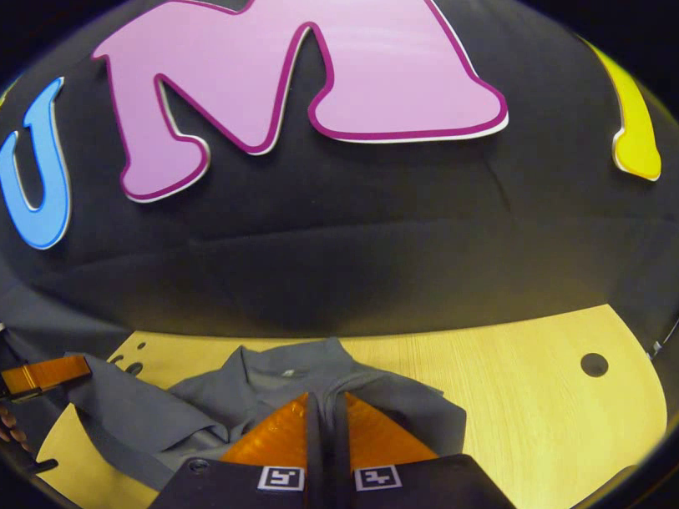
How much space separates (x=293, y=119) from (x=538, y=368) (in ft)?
1.50

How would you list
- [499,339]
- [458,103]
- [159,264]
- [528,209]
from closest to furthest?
[458,103] → [528,209] → [159,264] → [499,339]

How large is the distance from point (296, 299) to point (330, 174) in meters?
0.20

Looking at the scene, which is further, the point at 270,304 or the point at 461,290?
the point at 270,304

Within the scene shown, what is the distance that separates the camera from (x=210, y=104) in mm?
169

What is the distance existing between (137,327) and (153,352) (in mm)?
79

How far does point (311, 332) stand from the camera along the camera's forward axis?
0.42 m

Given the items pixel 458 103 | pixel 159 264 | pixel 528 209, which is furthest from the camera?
pixel 159 264

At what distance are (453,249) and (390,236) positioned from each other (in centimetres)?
7.4

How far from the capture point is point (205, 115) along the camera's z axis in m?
0.17

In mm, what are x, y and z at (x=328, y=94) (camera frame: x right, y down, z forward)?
(-6, -139, 171)

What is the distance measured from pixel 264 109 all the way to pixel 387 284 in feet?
0.82

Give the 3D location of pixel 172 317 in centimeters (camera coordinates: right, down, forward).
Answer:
(-31.0, 12.7, 41.6)

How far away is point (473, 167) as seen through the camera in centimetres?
20.7

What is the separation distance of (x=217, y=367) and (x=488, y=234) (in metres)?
0.48

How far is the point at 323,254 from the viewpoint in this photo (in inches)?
11.37

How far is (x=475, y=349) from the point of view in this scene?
35.8 cm

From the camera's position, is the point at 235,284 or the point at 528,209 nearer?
the point at 528,209

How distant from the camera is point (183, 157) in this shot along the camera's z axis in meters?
0.20

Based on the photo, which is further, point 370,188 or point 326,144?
point 370,188

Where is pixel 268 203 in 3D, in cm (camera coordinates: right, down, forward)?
(-6.6, -5.6, 24.2)

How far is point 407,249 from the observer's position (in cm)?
27.8

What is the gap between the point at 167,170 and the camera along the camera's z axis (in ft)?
0.67
